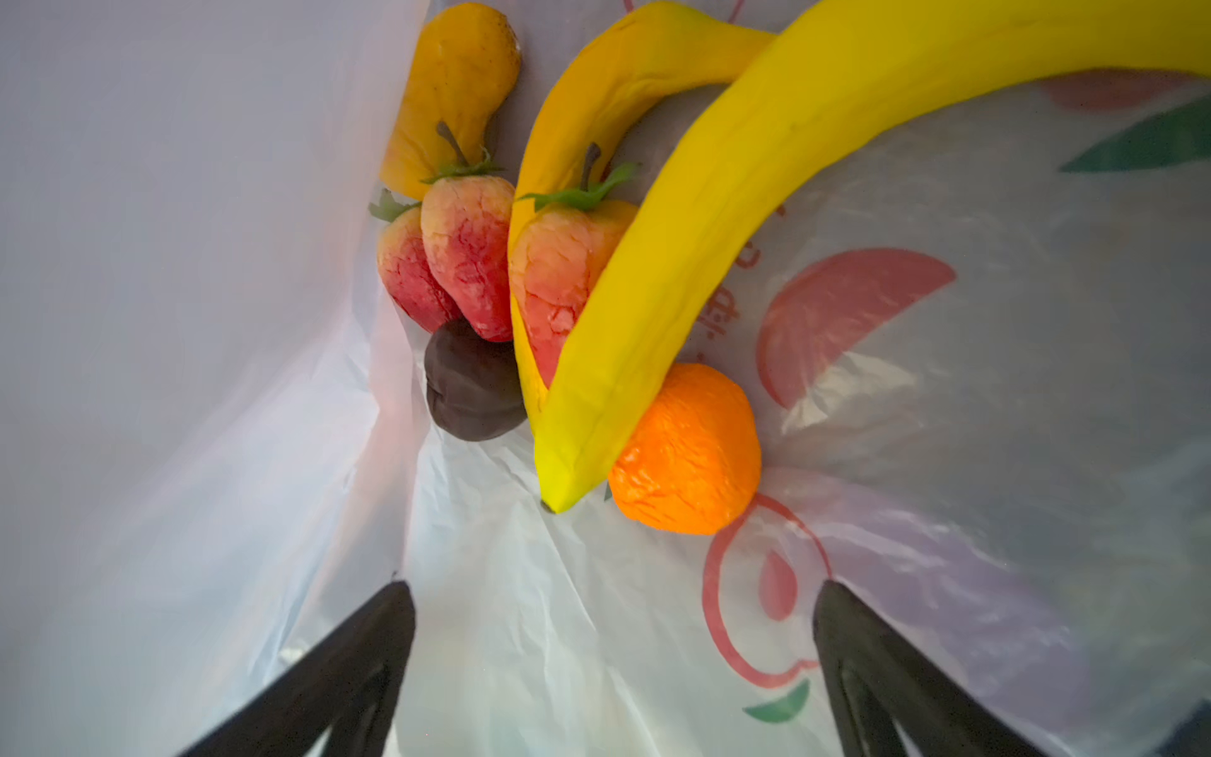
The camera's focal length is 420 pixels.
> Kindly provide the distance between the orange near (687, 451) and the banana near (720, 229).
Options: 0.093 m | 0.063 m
0.063 m
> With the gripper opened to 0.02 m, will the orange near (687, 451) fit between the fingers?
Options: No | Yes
No
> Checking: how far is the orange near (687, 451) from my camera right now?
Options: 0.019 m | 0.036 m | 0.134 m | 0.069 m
0.134 m
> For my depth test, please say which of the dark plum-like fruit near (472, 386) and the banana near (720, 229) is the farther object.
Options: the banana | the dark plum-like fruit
the dark plum-like fruit
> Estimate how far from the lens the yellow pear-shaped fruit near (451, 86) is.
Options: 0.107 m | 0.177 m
0.177 m
